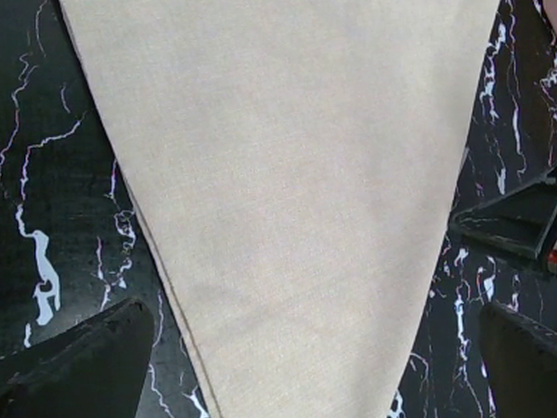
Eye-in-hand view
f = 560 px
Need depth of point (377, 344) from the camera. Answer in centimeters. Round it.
44
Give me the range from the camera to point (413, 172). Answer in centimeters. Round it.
48
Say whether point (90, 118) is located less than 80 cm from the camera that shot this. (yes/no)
Yes.
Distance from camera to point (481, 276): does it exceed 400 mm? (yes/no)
Yes.
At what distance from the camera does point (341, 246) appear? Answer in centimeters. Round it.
43
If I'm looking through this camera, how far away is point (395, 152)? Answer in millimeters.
474
